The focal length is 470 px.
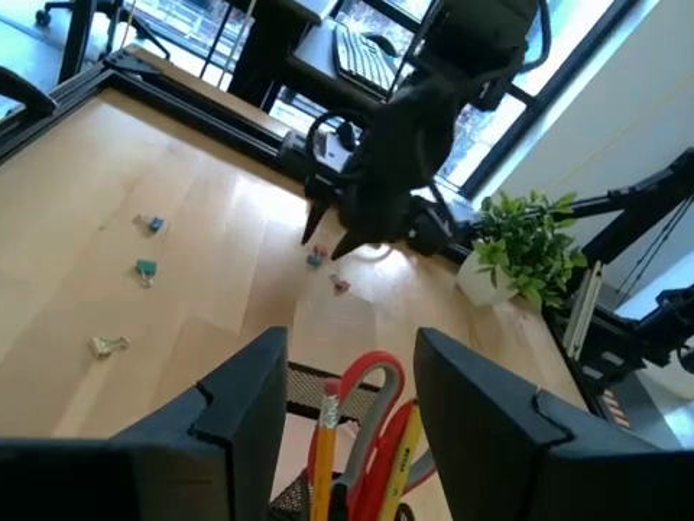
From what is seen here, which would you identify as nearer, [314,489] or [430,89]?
[314,489]

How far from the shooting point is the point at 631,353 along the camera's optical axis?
0.844 meters

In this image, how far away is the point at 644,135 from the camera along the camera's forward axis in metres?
2.969

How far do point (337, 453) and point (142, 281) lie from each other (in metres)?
0.208

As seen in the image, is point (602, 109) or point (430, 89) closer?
point (430, 89)

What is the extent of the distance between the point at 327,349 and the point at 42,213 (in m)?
0.272

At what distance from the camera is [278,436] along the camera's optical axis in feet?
0.291

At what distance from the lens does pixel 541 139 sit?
125.35 inches

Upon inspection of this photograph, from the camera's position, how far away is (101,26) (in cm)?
248.5

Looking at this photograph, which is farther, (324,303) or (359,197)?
(324,303)

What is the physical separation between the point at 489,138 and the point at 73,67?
8.871 feet

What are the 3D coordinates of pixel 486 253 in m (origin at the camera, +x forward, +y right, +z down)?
(0.595, 0.171, -0.008)

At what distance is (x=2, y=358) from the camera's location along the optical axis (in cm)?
26.9

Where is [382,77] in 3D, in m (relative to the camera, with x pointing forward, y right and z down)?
(1.016, 0.074, -0.393)

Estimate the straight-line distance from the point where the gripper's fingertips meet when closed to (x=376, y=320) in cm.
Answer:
40.7

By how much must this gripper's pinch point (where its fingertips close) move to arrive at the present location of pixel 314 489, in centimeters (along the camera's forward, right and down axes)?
(8.8, -1.5, 7.8)

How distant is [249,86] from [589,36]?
3008 millimetres

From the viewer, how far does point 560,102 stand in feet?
10.356

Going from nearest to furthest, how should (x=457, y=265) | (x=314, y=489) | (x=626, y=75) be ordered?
(x=314, y=489)
(x=457, y=265)
(x=626, y=75)

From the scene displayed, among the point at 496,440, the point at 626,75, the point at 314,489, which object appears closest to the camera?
the point at 496,440

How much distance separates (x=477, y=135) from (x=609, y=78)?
2.832ft

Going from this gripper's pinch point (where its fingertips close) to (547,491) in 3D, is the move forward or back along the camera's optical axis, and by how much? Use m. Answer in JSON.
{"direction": "back", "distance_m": 0.051}

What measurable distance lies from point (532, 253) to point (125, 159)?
50.1cm

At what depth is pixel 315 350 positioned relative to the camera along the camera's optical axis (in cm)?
42.6

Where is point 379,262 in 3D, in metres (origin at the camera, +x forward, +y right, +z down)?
(0.609, 0.040, 0.003)

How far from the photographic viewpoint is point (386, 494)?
215mm

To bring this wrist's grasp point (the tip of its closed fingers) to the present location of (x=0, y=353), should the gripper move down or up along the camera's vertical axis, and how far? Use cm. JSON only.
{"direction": "down", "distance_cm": 3.8}
